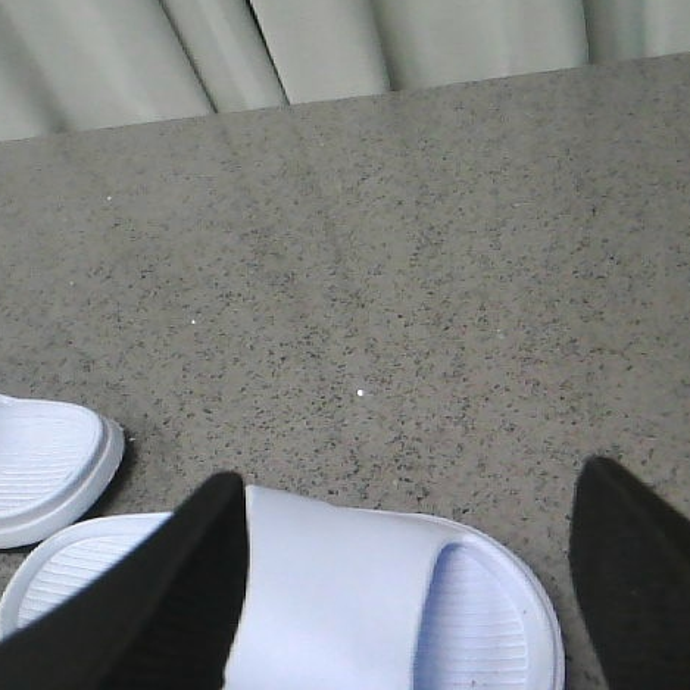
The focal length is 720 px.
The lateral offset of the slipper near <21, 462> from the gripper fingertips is 20.4 cm to the left.
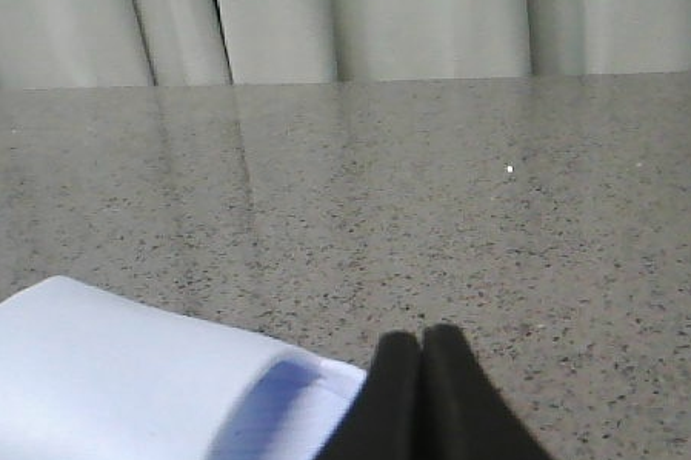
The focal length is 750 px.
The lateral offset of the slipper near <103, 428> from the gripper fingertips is 7.8 cm to the left.
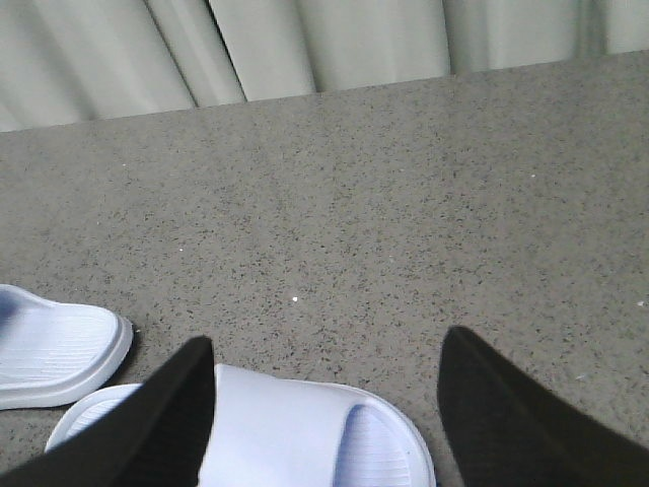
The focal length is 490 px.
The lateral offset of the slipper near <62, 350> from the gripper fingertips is 20.3 cm to the left.
